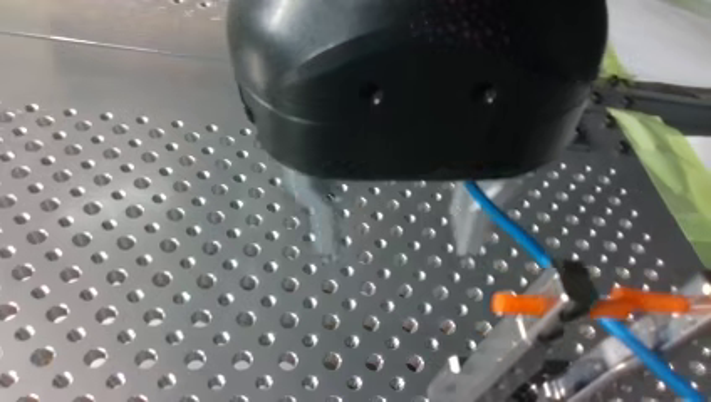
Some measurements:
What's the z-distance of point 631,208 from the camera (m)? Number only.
0.349
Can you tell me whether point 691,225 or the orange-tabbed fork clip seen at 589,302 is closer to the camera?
orange-tabbed fork clip seen at 589,302
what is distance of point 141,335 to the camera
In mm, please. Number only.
225
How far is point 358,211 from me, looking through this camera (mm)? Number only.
295
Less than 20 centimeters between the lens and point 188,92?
no
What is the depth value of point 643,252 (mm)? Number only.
325
